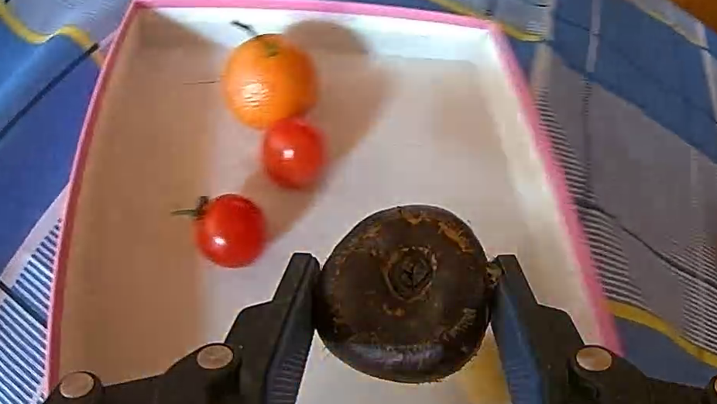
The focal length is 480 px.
the dark fruit at (403, 291) measured width: 4.0 centimeters.
the dark fruit at (403, 291) camera range: 10.1 centimeters.
